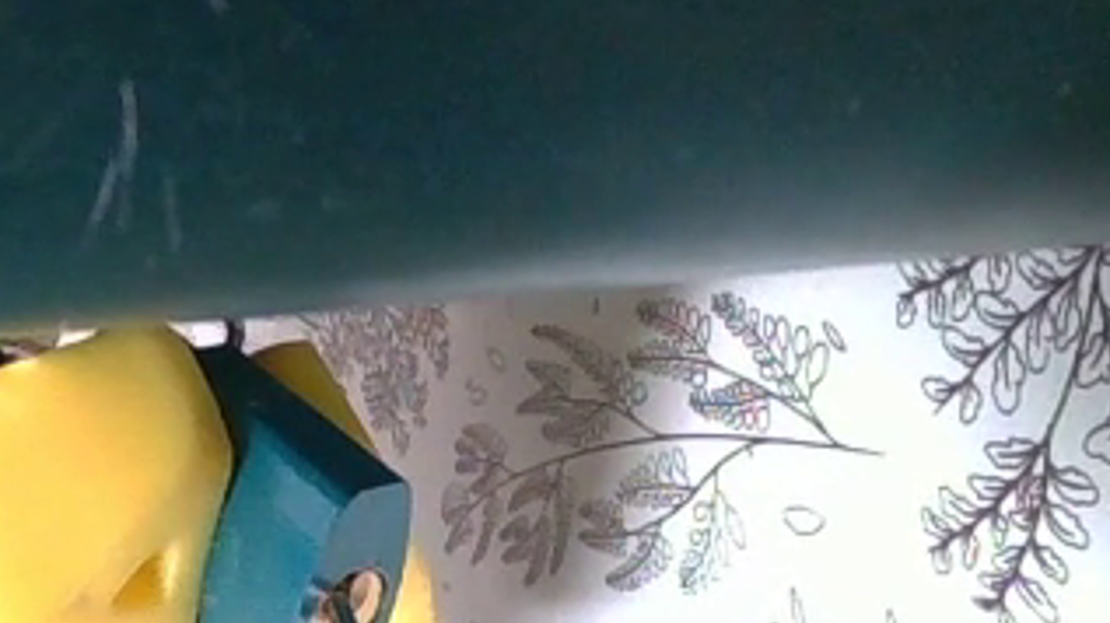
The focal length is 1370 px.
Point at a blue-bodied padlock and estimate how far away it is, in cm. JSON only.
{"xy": [313, 519], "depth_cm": 10.4}
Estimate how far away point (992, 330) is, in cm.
11.2
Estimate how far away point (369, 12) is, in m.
0.05
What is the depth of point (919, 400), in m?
0.12
